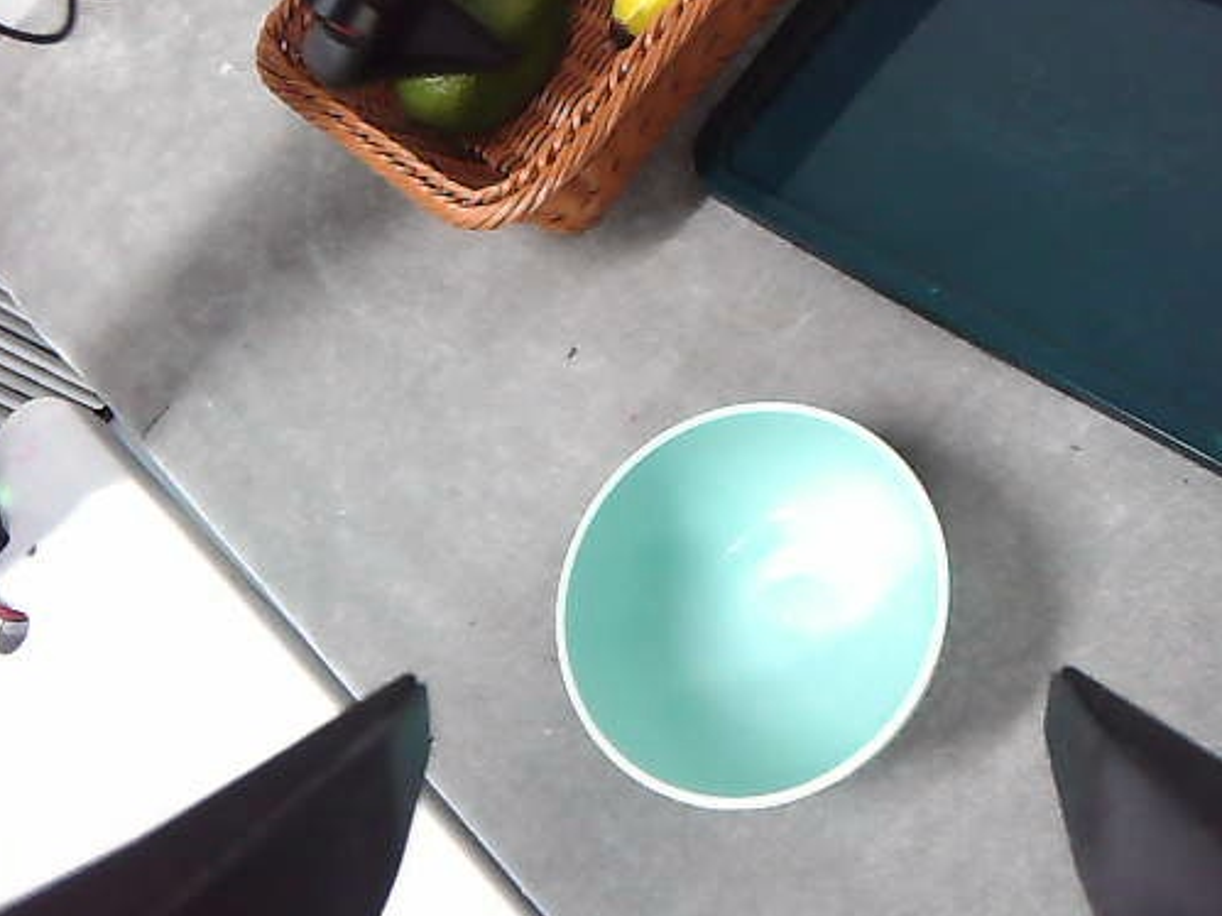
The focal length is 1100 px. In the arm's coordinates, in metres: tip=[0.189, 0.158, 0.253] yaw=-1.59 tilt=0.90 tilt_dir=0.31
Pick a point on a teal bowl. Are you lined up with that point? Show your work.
Teal bowl: at (753, 606)
Where the gripper would land if lowered vertically: (1031, 887)
Offset right in the picture ≈ -0.082 m
Offset up in the picture ≈ 0.089 m
Picture right, in the arm's axes = (cos(yaw), sin(yaw)) = (cos(-1.59), sin(-1.59)) = (-0.019, -1.000)
Picture up, in the arm's axes = (-sin(yaw), cos(yaw)) = (1.000, -0.019)
Move = offset right × picture right + offset up × picture up = -0.082 × (-0.019, -1.000) + 0.089 × (1.000, -0.019) = (0.091, 0.080) m
Target = tip + move = (0.189, 0.158) + (0.091, 0.080) = (0.280, 0.238) m
Distance to move = √(0.091² + 0.080²) = 0.121 m
Lined up (within 0.02 m)? 0.121 ≥ 0.02, so no
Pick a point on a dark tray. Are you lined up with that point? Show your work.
Dark tray: at (1198, 189)
Where the gripper would land if lowered vertically: (1031, 887)
Offset right in the picture ≈ 0.080 m
Offset up in the picture ≈ 0.216 m
Picture right, in the arm's axes = (cos(yaw), sin(yaw)) = (cos(-1.59), sin(-1.59)) = (-0.019, -1.000)
Picture up, in the arm's axes = (-sin(yaw), cos(yaw)) = (1.000, -0.019)
Move = offset right × picture right + offset up × picture up = 0.080 × (-0.019, -1.000) + 0.216 × (1.000, -0.019) = (0.214, -0.084) m
Target = tip + move = (0.189, 0.158) + (0.214, -0.084) = (0.403, 0.074) m
Distance to move = √(0.214² + (-0.084)²) = 0.230 m
Lined up (within 0.02 m)? 0.230 ≥ 0.02, so no
